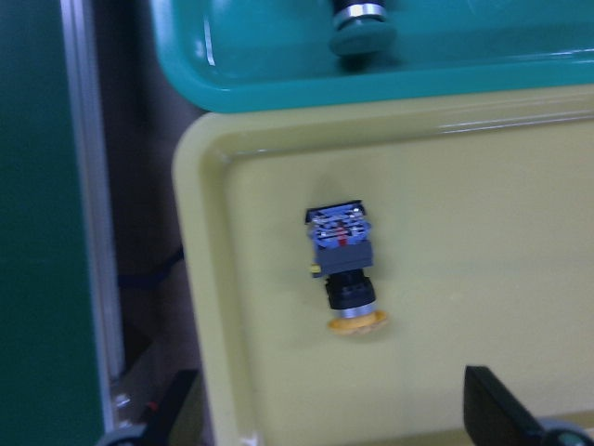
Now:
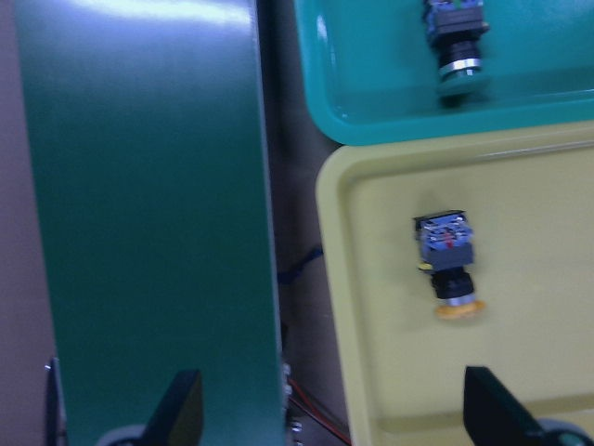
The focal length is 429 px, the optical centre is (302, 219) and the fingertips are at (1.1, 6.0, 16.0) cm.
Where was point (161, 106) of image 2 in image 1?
out of view
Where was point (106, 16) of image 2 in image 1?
out of view
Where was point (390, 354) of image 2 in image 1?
[277, 376]
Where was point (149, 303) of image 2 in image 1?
out of view
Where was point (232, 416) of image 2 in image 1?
out of view
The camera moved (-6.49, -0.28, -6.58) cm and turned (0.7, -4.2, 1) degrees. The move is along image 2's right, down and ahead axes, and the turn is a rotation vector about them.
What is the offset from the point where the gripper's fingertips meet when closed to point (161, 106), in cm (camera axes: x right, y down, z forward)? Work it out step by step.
Match in image 1: out of view, so can't triangulate
Estimated depth ≈ 26.5 cm
Right of the camera = (x - centre x) * depth / focal length = (161 - 302) * 26.5 / 429 = -8.7 cm
Down from the camera = (y - centre y) * depth / focal length = (106 - 219) * 26.5 / 429 = -7.0 cm
From the fingertips = (right, down, depth) - fingertips = (-8.7, -7.0, 26.5) - (1.1, 6.0, 16.0) = (-9.8, -13.0, 10.5) cm
Is that point where the fingertips would close? no
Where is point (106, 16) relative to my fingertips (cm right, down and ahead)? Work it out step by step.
Match in image 1: out of view, so can't triangulate
Estimated depth ≈ 26.0 cm
Right of the camera ≈ -12.0 cm
Down from the camera ≈ -12.4 cm
From the fingertips = (right, down, depth) - fingertips = (-12.0, -12.4, 26.0) - (1.1, 6.0, 16.0) = (-13.1, -18.4, 10.0) cm
Is that point where the fingertips would close? no
